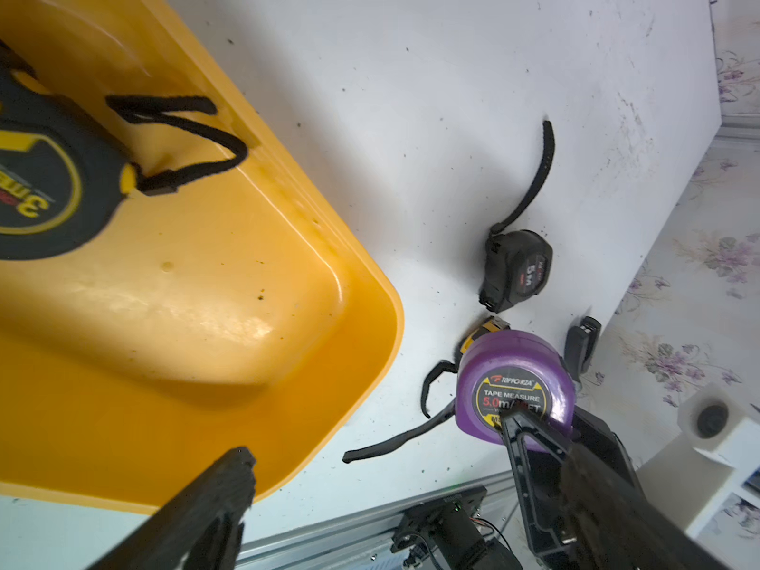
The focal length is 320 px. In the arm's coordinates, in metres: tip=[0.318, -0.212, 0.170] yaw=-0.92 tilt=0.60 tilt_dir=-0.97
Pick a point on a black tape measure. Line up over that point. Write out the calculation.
Black tape measure: at (519, 252)
Where the gripper would land: (273, 263)
Error right in the image ≈ 0.211 m
Error up in the image ≈ -0.032 m, after correcting for the viewing angle (in raw pixels, the point is above the landing spot)
Image right, in the arm's axes = (cos(yaw), sin(yaw)) = (cos(-0.92), sin(-0.92)) = (0.606, -0.796)
Image up, in the arm's axes = (-sin(yaw), cos(yaw)) = (0.796, 0.606)
Move = error right × image right + error up × image up = 0.211 × (0.606, -0.796) + (-0.032) × (0.796, 0.606) = (0.102, -0.187) m
New position = tip + move = (0.318, -0.212) + (0.102, -0.187) = (0.420, -0.399) m
Distance to move = √(0.102² + (-0.187)²) = 0.213 m
Lined up before moving (within 0.02 m)? 0.213 ≥ 0.02, so no
